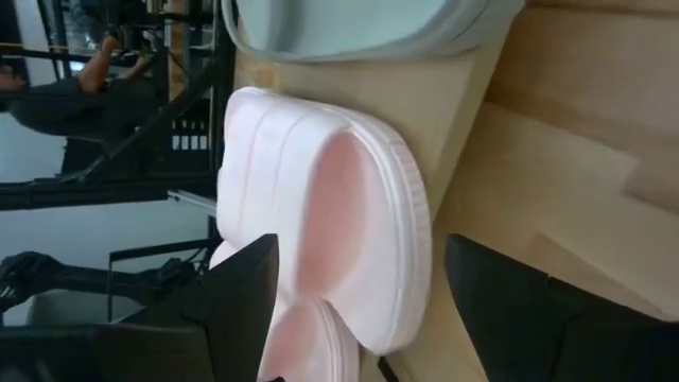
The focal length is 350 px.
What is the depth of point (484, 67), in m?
0.13
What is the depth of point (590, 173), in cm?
13.6
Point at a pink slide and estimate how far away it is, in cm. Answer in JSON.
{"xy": [321, 186], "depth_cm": 16.2}
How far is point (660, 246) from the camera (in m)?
0.12
